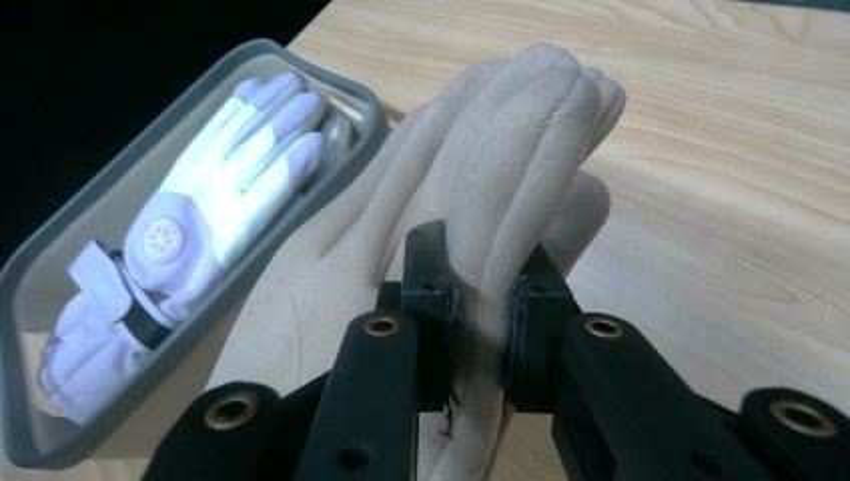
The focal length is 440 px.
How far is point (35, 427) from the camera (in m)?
0.235
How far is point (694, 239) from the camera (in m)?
0.233
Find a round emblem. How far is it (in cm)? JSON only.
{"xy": [163, 241], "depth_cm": 27.6}
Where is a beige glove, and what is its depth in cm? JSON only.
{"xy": [480, 159], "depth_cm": 8.9}
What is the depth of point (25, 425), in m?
0.233
